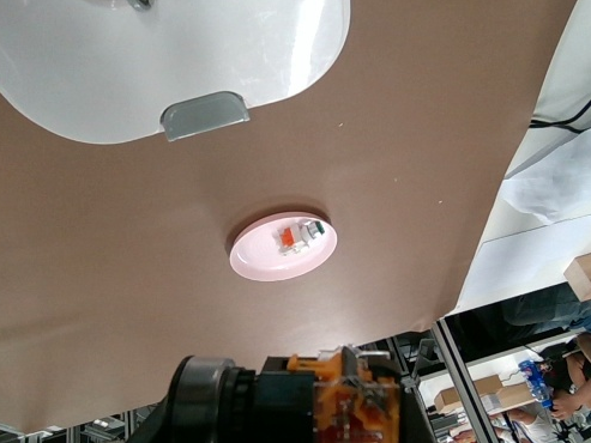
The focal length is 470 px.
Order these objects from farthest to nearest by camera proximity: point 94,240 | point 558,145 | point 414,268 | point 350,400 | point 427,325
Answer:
1. point 427,325
2. point 414,268
3. point 558,145
4. point 94,240
5. point 350,400

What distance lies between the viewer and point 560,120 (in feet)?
2.346

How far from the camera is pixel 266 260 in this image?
2.636 feet

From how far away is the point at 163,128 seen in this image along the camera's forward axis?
0.354 m

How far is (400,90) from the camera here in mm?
583

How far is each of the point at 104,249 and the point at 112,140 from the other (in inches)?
14.90

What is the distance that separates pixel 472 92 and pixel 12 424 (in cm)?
125.0

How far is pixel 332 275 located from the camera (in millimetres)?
924

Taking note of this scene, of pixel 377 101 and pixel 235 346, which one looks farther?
pixel 235 346

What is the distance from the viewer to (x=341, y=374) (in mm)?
135

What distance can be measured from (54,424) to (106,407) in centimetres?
14.4

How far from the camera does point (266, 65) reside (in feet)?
1.097

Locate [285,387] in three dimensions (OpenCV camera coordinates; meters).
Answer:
(-0.003, 0.048, 0.132)

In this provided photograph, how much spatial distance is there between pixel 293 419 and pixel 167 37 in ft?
0.847

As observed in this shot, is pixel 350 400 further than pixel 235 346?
No

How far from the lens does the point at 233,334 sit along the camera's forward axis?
40.45 inches

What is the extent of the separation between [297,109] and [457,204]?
0.397 metres

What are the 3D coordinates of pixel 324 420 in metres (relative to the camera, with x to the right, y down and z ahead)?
(0.008, 0.057, 0.128)

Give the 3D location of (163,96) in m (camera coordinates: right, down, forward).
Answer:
(-0.092, -0.087, 0.334)

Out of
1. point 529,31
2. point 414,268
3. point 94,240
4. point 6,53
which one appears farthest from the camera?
point 414,268

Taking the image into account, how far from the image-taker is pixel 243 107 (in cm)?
35.6

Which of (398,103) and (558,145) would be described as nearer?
(398,103)

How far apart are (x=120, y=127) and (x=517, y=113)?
558mm
